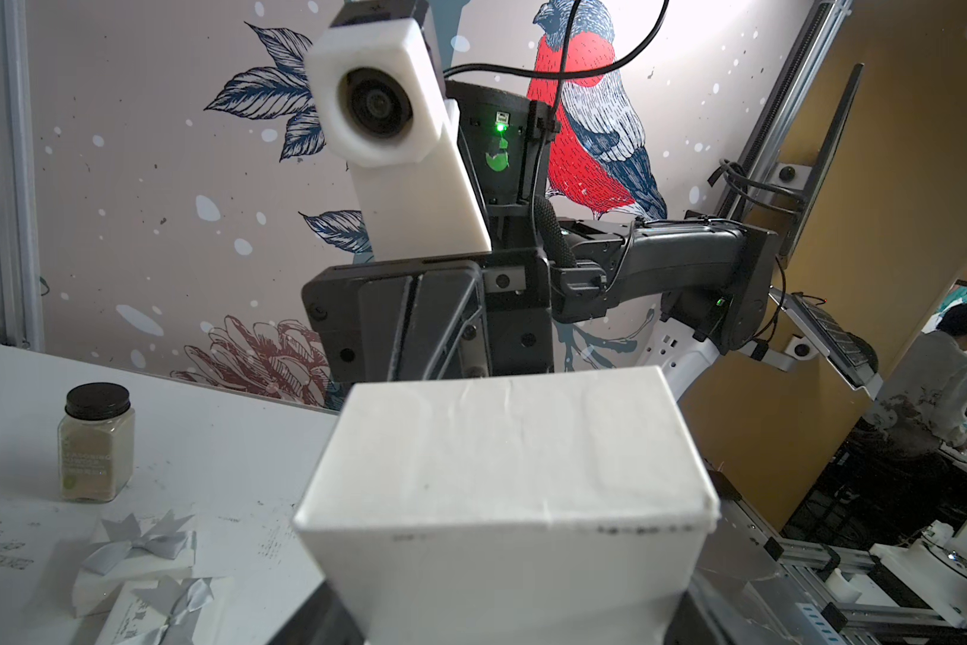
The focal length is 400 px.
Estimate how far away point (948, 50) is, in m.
0.70
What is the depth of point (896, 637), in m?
0.67
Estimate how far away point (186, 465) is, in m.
0.47
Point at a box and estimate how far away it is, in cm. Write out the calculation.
Pixel: (507, 513)
Endpoints: (302, 538), (718, 514)
Span in pixels = sqrt((718 - 302)^2 + (538 - 514)^2) = 417 px
Physical span ≈ 6.9 cm
Depth = focal length * physical span / span in pixels = 400 * 6.9 / 417 = 6.6 cm
